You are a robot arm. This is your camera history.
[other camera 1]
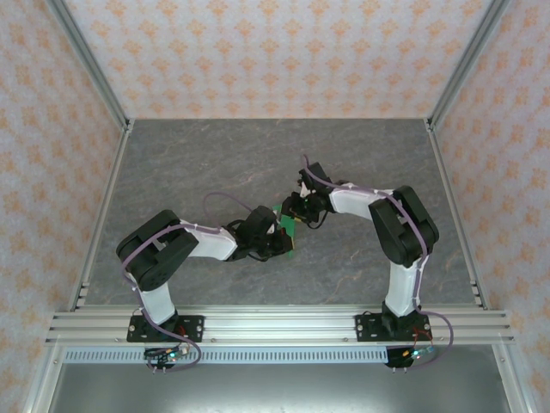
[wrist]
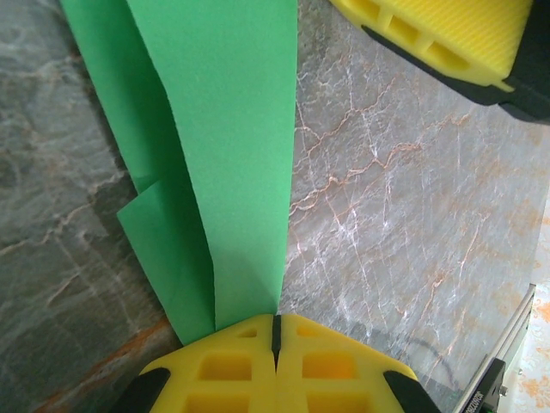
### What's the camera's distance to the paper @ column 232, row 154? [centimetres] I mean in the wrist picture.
It's roughly 6.9 cm from the lens.

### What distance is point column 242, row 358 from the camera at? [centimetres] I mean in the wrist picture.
Close to 7.0 cm.

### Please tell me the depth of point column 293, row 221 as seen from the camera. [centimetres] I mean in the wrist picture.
Roughly 9.5 cm from the viewpoint.

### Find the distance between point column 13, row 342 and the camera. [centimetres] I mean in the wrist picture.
I'd say 5.3 cm.

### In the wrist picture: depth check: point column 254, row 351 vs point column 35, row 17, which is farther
The more distant is point column 254, row 351.

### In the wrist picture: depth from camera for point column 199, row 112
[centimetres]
Its depth is about 6.3 cm.

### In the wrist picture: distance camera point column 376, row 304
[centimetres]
I'd say 14.2 cm.

